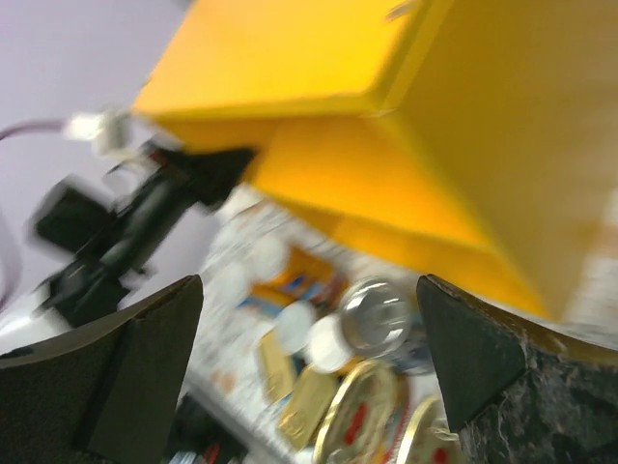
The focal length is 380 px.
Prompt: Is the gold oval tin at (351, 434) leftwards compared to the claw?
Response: no

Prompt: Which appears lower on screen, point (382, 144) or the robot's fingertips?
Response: In the photo, the robot's fingertips appear lower than point (382, 144).

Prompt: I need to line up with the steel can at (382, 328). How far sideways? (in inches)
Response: I'd say 2.7 inches to the right.

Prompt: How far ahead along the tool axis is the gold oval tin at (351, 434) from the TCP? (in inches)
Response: 0.7 inches along the approach axis.

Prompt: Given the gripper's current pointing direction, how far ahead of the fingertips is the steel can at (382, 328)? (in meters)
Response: About 0.086 meters, forward only.

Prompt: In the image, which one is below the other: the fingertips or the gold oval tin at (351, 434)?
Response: The gold oval tin at (351, 434) appears below the fingertips in the image.

